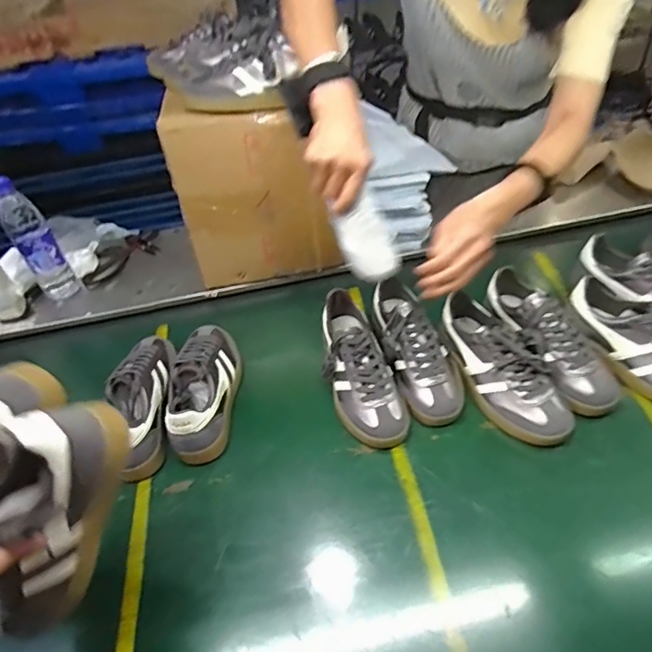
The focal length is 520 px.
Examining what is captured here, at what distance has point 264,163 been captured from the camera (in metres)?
0.800

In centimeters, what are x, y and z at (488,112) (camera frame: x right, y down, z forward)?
(30.7, -40.1, 98.1)

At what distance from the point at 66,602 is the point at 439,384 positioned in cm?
49.2

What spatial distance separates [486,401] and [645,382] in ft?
0.714

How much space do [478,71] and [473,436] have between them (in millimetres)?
608

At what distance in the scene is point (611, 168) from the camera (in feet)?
3.603

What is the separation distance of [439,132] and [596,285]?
475 mm

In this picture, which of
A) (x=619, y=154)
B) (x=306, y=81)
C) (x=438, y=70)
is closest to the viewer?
(x=306, y=81)

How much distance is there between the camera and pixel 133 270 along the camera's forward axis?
1.047 meters

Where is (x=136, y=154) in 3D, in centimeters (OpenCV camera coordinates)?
(-61.4, -55.3, 173.2)

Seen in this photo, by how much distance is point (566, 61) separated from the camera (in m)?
0.775

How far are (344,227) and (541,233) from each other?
488mm

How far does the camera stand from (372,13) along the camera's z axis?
6.975ft

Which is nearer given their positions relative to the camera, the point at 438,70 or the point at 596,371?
the point at 596,371

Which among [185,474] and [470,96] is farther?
[470,96]

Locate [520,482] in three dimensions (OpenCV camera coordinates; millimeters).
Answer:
(271, 218, 695)

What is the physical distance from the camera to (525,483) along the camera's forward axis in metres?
0.693

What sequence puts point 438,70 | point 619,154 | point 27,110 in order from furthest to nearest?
1. point 27,110
2. point 619,154
3. point 438,70

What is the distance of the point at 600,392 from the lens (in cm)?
67.0

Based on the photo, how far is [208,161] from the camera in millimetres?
796

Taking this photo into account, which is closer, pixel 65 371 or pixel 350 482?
pixel 350 482

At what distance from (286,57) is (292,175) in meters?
0.162

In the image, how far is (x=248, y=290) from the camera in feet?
3.153
